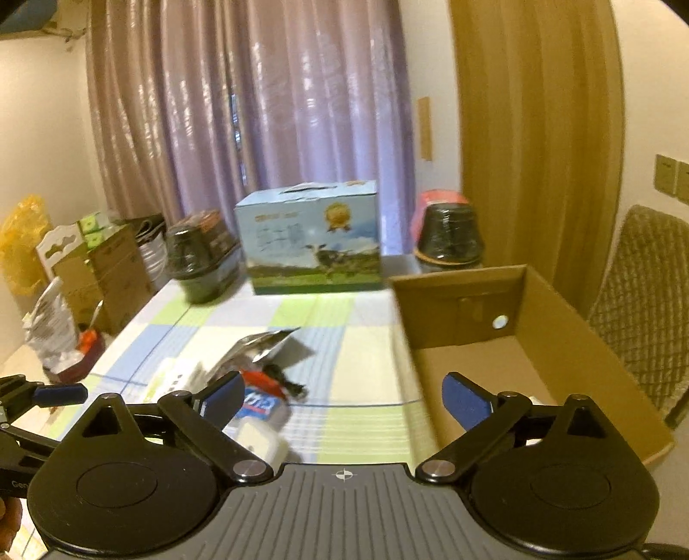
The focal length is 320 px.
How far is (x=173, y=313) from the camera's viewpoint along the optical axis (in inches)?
25.37

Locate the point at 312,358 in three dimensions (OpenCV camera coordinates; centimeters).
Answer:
(-4.8, 9.4, 49.6)

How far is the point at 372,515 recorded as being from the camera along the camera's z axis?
4.5 centimetres

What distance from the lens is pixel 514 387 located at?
39.2cm

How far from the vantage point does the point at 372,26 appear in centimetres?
105.1

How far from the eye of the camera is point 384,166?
4.554 ft

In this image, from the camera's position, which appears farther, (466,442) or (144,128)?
(144,128)

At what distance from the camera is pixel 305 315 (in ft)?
1.953

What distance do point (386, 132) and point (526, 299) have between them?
1.157 m

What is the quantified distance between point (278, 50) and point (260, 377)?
1.497 m

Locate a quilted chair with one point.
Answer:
[641,301]

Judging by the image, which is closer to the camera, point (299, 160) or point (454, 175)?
point (454, 175)

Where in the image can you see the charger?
[262, 441]

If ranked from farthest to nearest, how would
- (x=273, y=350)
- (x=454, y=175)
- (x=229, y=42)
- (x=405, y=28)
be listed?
1. (x=229, y=42)
2. (x=405, y=28)
3. (x=454, y=175)
4. (x=273, y=350)

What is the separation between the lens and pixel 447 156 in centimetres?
76.6

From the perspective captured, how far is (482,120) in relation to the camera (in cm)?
59.1

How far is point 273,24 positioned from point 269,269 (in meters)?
1.328

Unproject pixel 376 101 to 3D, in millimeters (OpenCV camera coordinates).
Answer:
(148, -873, 1236)

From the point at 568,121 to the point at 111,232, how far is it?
1.713m
